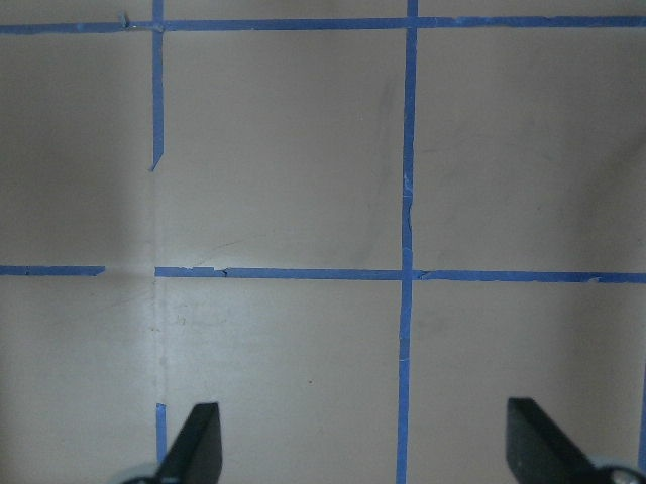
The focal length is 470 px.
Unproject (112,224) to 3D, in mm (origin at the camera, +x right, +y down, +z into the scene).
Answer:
(-212, -18, 469)

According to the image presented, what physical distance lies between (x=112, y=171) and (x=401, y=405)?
0.370 metres

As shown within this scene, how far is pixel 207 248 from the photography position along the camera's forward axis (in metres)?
0.466

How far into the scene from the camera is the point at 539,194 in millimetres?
447

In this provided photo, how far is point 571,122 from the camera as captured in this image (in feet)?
1.442

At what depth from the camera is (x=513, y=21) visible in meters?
0.434

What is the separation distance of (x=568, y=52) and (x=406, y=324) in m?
0.297

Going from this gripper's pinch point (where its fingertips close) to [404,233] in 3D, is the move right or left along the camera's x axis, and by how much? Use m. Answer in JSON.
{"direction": "right", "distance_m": 0.065}

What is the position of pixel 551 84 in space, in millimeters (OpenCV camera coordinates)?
(211, -148, 437)

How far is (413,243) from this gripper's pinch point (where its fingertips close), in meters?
0.310

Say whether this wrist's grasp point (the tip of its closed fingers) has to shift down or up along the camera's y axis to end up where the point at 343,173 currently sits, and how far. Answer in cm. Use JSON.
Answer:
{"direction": "up", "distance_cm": 12.4}

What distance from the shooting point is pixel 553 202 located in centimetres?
44.7

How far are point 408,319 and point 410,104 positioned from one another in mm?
207

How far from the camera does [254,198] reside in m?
0.460

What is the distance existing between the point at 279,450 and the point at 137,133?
34.8cm

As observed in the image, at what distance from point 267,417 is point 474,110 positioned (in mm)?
365

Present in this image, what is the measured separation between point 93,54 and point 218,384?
1.144ft

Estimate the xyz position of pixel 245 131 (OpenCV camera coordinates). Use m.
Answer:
(-0.077, -0.107, 0.455)

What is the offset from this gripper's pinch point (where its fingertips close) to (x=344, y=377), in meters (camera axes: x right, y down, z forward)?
(0.008, 0.078, 0.311)

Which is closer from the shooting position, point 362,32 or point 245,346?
point 362,32

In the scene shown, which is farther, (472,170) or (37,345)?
(37,345)

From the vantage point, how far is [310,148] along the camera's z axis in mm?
453

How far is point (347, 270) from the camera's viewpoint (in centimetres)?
46.1

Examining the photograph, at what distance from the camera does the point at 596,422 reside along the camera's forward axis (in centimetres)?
46.3
